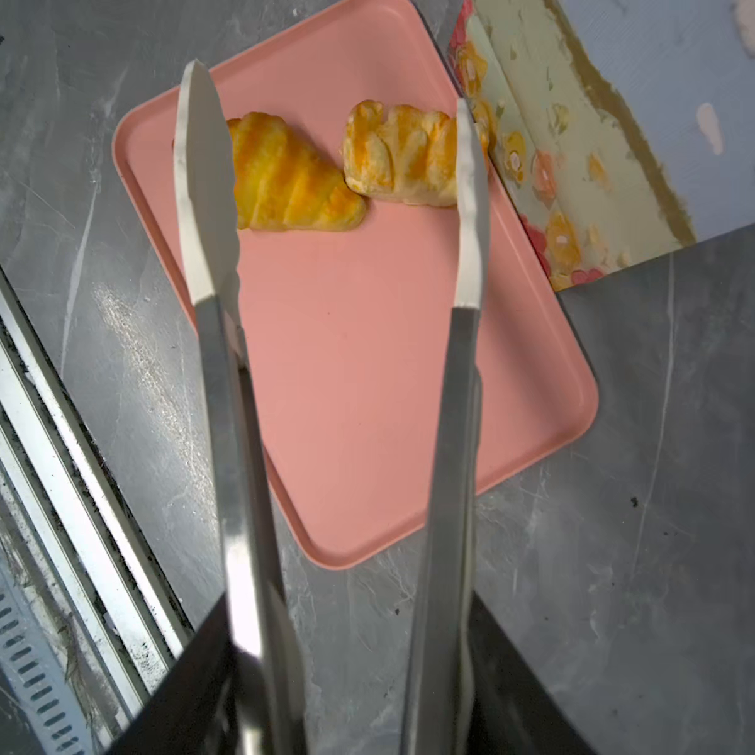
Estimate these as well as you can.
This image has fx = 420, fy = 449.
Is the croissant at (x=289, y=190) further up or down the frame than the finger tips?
Up
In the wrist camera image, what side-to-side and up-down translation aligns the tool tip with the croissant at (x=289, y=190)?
Left by 1.5 inches, then up by 2.1 inches
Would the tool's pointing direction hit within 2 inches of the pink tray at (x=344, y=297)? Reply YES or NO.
YES
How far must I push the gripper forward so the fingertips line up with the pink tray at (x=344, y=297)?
10.7 inches
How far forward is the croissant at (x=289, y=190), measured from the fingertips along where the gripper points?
10.6 inches
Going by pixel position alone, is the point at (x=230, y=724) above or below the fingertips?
Below
